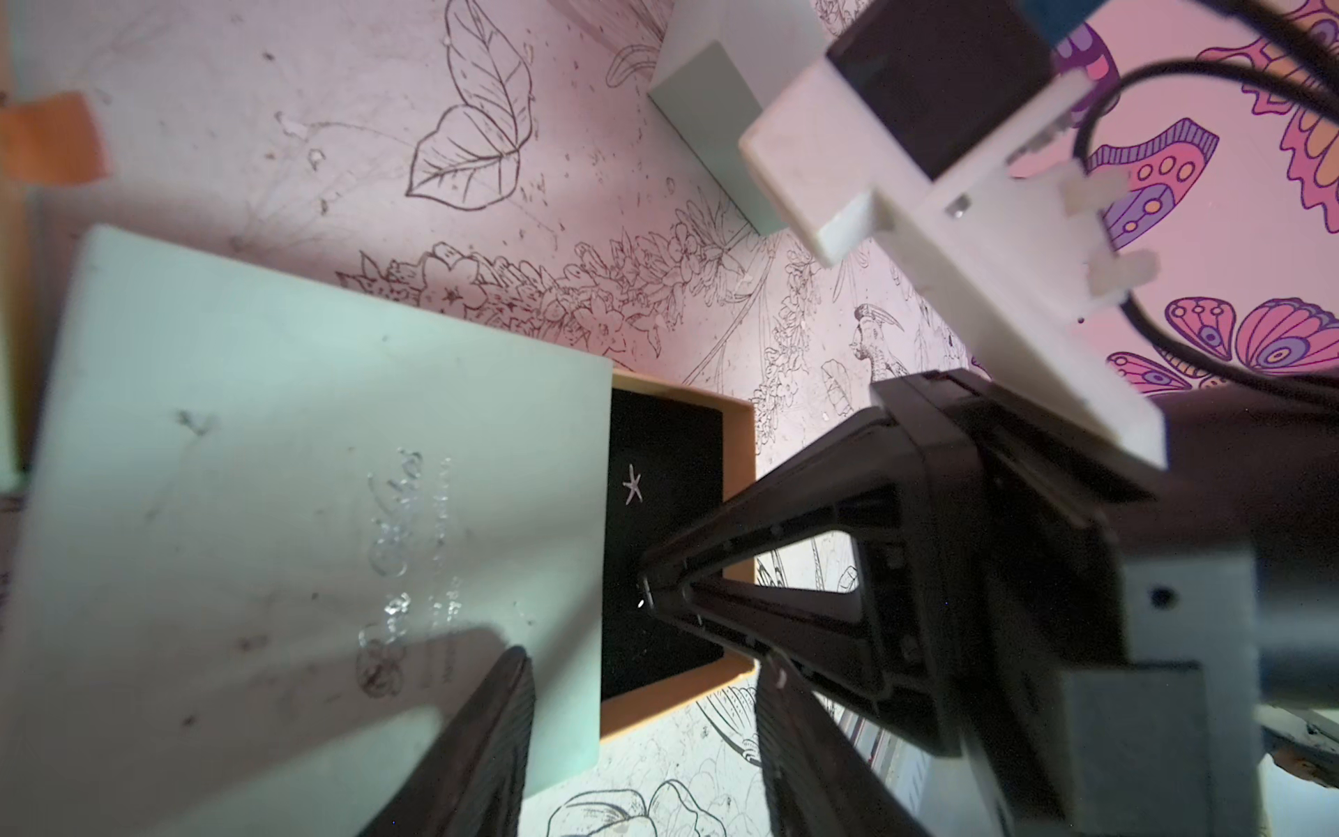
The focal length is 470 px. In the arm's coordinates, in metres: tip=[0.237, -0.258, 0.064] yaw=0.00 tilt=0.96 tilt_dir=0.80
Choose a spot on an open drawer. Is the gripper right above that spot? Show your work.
Open drawer: at (737, 464)
Where the gripper would land: (584, 652)
Offset right in the image ≈ 0.074 m
Offset up in the image ≈ 0.043 m
Image right, in the arm's axes = (cos(yaw), sin(yaw)) = (cos(0.00), sin(0.00)) = (1.000, 0.000)
Image up, in the arm's axes = (-sin(yaw), cos(yaw)) = (0.000, 1.000)
Move = offset right * image right + offset up * image up = 0.074 * (1.000, 0.000) + 0.043 * (0.000, 1.000) = (0.074, 0.043) m
New position = tip + move = (0.237, -0.258) + (0.074, 0.043) = (0.311, -0.215) m
Length of the move = sqrt(0.074^2 + 0.043^2) = 0.086 m
Lined up (within 0.02 m)? 0.086 >= 0.02, so no
